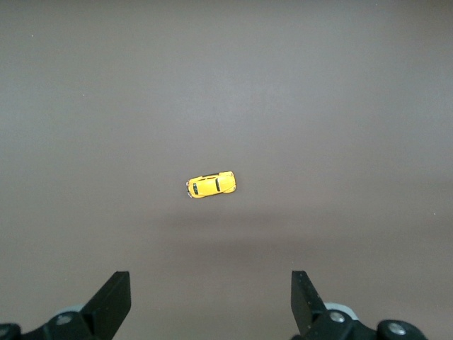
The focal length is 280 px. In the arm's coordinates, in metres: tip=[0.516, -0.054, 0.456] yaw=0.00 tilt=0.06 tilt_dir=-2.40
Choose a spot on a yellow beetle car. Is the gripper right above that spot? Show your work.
Yellow beetle car: pixel (211, 184)
Going straight down, the gripper lands at: (234, 173)
Offset right in the image ≈ -0.049 m
Offset up in the image ≈ -0.019 m
Image right, in the arm's axes = (cos(yaw), sin(yaw)) = (cos(0.00), sin(0.00)) = (1.000, 0.000)
Image up, in the arm's axes = (-sin(yaw), cos(yaw)) = (0.000, 1.000)
Move = offset right × image right + offset up × image up = -0.049 × (1.000, 0.000) + (-0.019) × (0.000, 1.000) = (-0.049, -0.019) m
Goal = tip + move = (0.516, -0.054) + (-0.049, -0.019) = (0.467, -0.073) m
Length of the move = √((-0.049)² + (-0.019)²) = 0.053 m
Lined up (within 0.02 m)? 0.053 ≥ 0.02, so no
